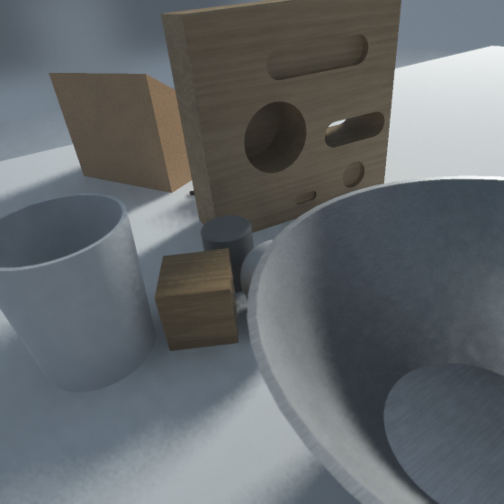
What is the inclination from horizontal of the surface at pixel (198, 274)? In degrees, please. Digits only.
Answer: 0
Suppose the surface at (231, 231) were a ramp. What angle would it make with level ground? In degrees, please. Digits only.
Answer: 0
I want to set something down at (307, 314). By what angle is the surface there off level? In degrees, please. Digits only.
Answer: 58
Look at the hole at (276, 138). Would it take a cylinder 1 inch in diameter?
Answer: Yes.
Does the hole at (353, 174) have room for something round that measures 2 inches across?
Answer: No.
